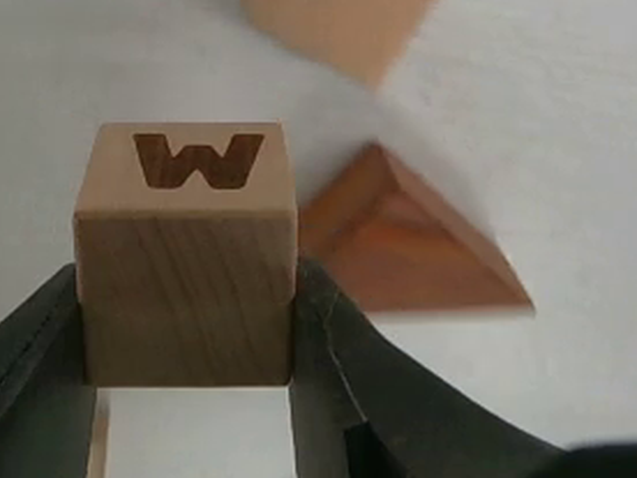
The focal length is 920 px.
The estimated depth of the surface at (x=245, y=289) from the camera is 13.2 centimeters.
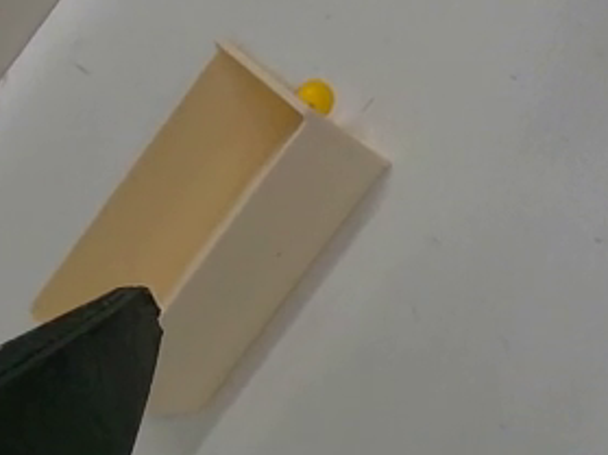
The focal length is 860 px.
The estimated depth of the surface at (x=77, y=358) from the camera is 12.7 centimeters.
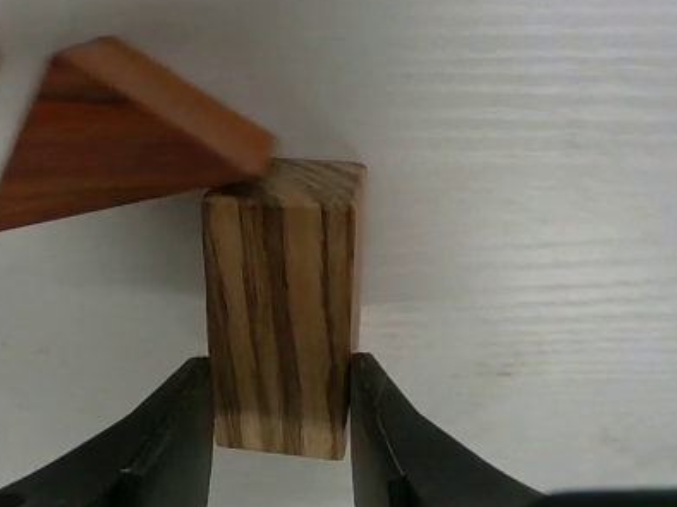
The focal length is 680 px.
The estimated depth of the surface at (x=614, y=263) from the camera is 15.9 centimeters.
